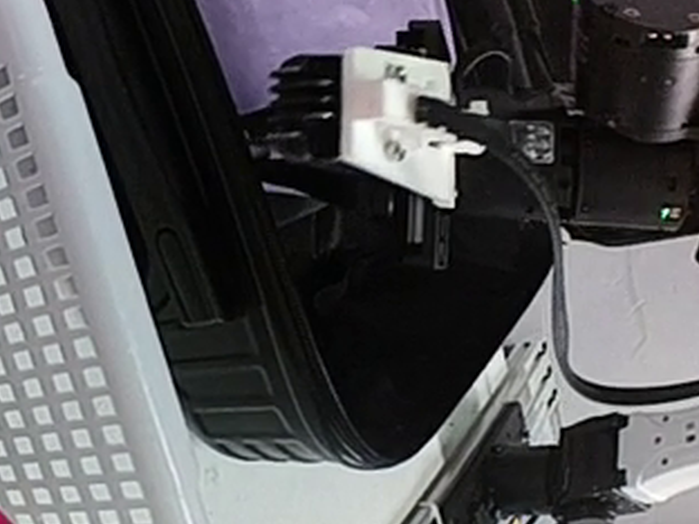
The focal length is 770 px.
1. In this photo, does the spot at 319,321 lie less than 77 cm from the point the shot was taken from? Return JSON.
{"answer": true}
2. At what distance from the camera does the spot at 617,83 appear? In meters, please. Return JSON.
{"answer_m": 0.26}
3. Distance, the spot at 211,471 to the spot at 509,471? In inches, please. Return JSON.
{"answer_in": 13}
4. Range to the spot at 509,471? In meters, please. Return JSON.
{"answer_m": 0.65}
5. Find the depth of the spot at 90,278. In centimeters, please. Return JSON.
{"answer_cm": 23}
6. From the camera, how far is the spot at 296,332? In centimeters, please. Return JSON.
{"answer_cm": 30}
